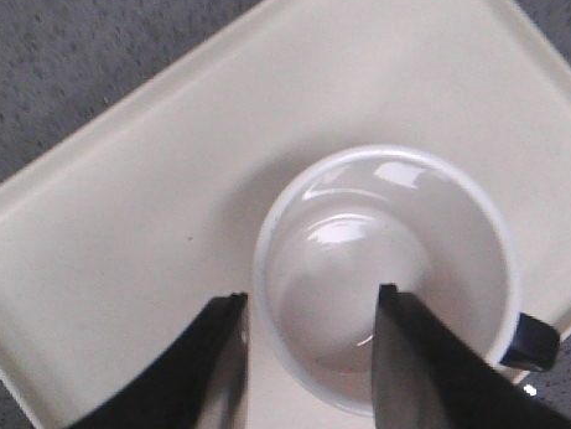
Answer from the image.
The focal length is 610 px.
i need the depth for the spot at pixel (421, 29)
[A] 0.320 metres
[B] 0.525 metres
[A]

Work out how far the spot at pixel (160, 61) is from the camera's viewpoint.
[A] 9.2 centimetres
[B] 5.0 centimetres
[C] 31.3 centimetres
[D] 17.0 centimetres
[C]

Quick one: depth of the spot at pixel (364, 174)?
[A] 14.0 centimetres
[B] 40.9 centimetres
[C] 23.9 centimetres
[C]

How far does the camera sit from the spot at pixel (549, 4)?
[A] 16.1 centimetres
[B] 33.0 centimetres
[B]

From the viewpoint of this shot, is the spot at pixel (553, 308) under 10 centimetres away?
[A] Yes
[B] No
[B]

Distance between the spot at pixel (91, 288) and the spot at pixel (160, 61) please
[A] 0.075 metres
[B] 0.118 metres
[B]

